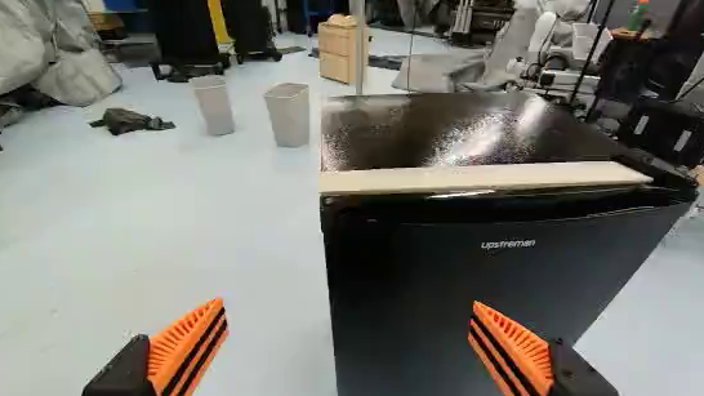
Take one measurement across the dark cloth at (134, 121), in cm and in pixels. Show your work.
Physical size ≈ 68.1 cm
Opposite edges: (92, 121), (172, 121)
Size in the image = 172 - 92 = 80 px
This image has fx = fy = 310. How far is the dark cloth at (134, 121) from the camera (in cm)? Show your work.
Depth = focal length × physical size / size in the image = 310 × 68.1 / 80 = 263.9 cm
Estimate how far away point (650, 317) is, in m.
1.162
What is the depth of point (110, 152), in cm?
225.8
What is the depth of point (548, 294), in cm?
47.6
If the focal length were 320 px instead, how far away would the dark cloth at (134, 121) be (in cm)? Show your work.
Depth = focal length × physical size / size in the image = 320 × 68.1 / 80 = 272.4 cm
